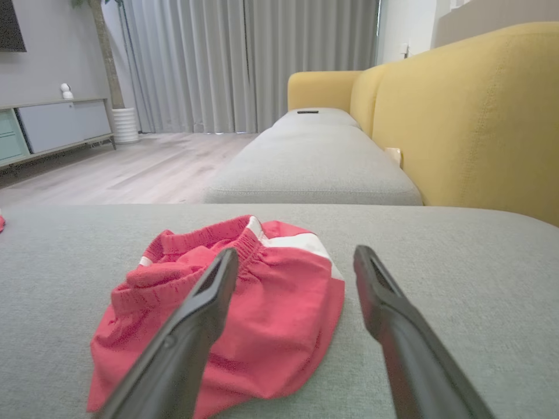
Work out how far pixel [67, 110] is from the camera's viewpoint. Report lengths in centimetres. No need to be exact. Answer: 245
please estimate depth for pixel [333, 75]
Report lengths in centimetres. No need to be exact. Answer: 277
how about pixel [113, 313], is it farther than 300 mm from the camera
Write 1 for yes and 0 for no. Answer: 0
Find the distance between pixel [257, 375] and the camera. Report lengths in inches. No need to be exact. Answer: 7
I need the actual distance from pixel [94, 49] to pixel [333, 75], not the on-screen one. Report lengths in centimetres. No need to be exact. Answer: 259
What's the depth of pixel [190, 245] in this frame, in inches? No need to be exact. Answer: 10
